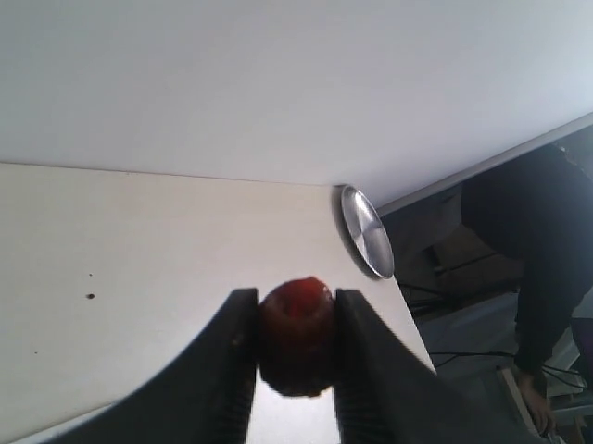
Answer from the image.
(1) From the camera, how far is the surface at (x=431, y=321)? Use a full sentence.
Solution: In this image, the depth of the surface at (x=431, y=321) is roughly 93 in.
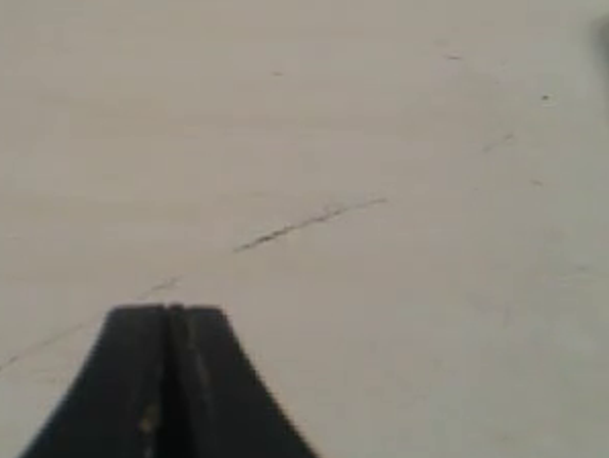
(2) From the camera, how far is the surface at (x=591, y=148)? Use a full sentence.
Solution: In this image, the depth of the surface at (x=591, y=148) is roughly 17 in.
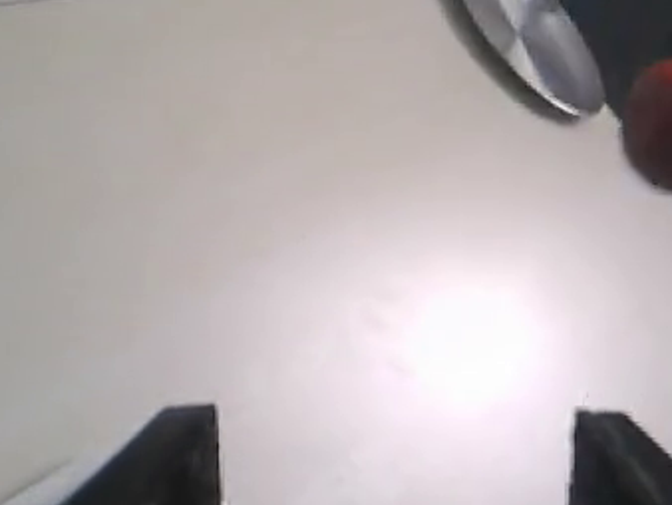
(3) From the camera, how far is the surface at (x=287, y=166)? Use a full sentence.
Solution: In this image, the depth of the surface at (x=287, y=166) is roughly 21 in.
